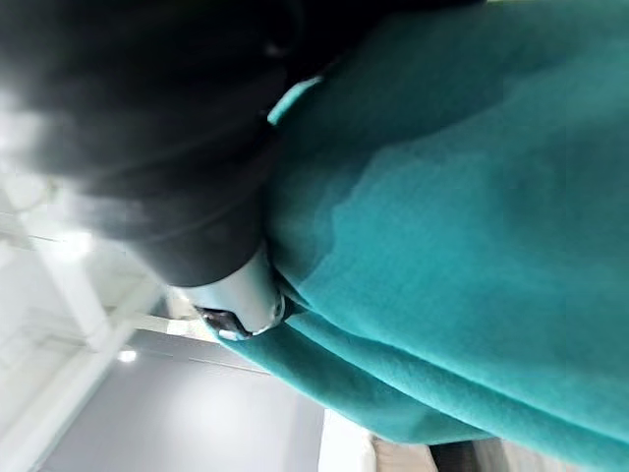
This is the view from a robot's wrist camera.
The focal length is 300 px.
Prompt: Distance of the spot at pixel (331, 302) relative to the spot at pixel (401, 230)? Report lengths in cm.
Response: 2.7 cm.

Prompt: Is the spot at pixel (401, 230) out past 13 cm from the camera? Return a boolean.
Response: False

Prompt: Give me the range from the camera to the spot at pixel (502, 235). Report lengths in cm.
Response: 6.5 cm.

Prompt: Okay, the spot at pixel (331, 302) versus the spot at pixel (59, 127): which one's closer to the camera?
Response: The spot at pixel (59, 127).

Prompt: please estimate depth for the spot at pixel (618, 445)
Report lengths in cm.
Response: 7.4 cm.

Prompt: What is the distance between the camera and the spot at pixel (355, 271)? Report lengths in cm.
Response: 7.6 cm.

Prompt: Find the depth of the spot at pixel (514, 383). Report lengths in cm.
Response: 7.1 cm.

